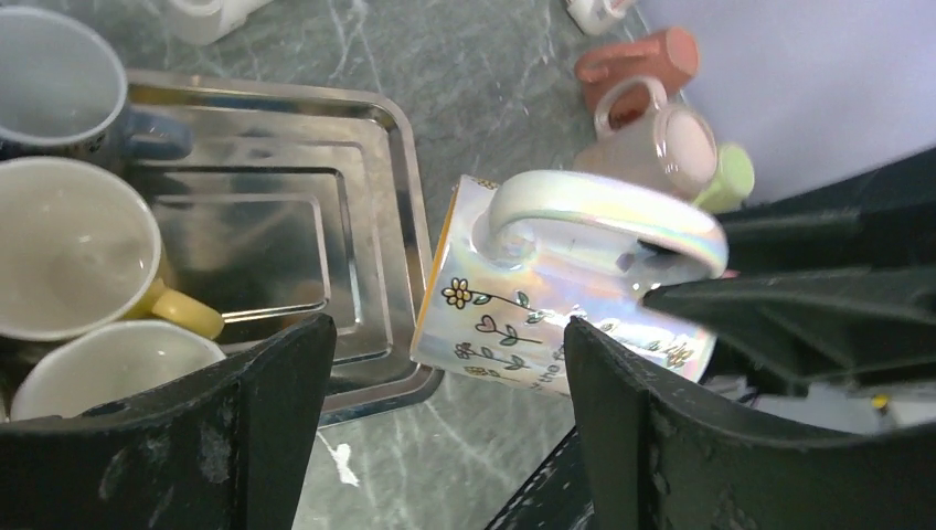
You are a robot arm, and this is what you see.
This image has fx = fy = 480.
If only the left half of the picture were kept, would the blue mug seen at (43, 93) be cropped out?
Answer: no
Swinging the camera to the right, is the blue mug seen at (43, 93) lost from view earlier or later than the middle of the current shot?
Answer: earlier
